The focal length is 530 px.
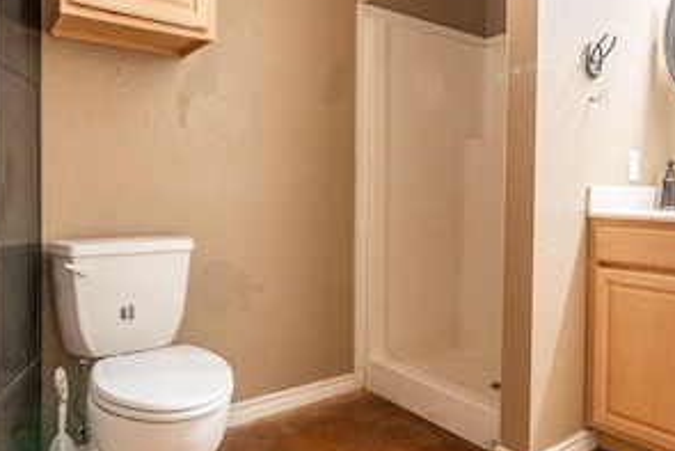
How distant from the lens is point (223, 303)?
7.04 feet

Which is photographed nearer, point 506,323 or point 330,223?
point 506,323

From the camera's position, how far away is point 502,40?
2.74 m

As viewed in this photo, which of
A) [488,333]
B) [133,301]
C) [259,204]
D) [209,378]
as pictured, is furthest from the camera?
[488,333]

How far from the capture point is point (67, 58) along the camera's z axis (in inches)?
71.4

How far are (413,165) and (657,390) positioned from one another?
145 centimetres

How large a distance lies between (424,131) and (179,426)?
1.80m

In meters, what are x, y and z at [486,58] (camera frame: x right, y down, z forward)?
(0.84, -0.93, 2.76)

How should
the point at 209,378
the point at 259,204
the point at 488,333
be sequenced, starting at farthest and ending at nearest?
the point at 488,333
the point at 259,204
the point at 209,378

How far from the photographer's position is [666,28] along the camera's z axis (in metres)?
1.87

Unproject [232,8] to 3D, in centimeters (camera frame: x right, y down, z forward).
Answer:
(-38, -85, 207)

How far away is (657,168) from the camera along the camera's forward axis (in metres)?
1.97

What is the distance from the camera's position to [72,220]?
1852 millimetres

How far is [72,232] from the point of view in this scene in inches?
73.0

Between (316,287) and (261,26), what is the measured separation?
1.11 metres

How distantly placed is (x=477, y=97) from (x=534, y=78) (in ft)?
4.12

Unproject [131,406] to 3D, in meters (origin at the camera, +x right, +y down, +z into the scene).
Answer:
(-0.44, 0.40, 1.29)

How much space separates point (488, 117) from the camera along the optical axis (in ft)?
9.04

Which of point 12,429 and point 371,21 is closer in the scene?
point 12,429

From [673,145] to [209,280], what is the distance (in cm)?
193

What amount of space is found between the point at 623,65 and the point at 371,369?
5.44ft

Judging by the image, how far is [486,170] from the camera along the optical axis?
8.51 ft

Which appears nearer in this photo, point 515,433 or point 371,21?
point 515,433
